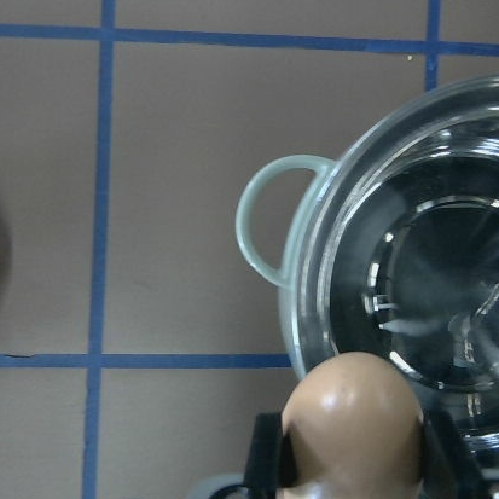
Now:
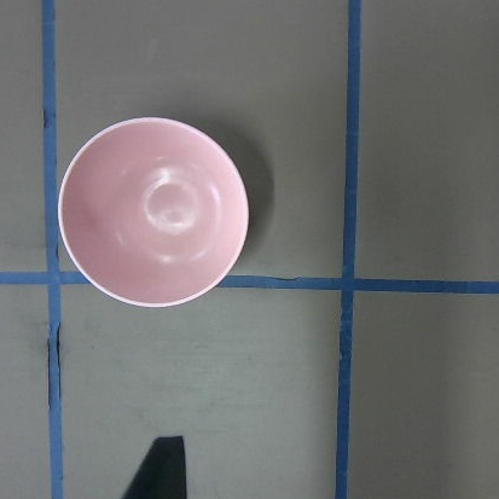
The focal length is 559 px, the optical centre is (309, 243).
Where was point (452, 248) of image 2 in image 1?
[213, 318]
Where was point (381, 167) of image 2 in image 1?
[132, 229]
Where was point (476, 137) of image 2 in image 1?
[237, 197]
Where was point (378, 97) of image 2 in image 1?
[130, 153]
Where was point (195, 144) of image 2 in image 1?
out of view
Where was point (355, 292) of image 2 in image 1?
[103, 370]
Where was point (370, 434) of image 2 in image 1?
out of view
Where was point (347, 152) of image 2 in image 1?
[94, 213]
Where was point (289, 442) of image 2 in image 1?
out of view
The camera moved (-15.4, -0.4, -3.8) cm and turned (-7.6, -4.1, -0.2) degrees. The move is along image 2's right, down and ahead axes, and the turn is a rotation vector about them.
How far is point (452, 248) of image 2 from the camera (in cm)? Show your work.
In image 1: (213, 318)
Lens distortion: small
Without the rotation = (213, 318) rotated by (7.6, 4.1, 0.2) degrees = (254, 243)
Disparity in x = 254 - 452 = -198 px
Pixels from centre = 254 - 309 = -55 px
Depth = (focal length * move right - pixels from centre * move ahead) / disparity = (559 * (-15.4) - (-55) * (-3.8)) / (-198) = (-8608.6 - 209) / (-198) = -8817.6 / (-198) = 44.5 cm
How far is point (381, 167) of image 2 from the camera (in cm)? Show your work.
In image 1: (132, 229)
Lens distortion: small
Without the rotation = (132, 229) rotated by (7.6, 4.1, 0.2) degrees = (173, 155)
Disparity in x = 173 - 381 = -208 px
Pixels from centre = 173 - 309 = -136 px
Depth = (focal length * move right - pixels from centre * move ahead) / disparity = (559 * (-15.4) - (-136) * (-3.8)) / (-208) = (-8608.6 - 516.8) / (-208) = -9125.4 / (-208) = 43.9 cm
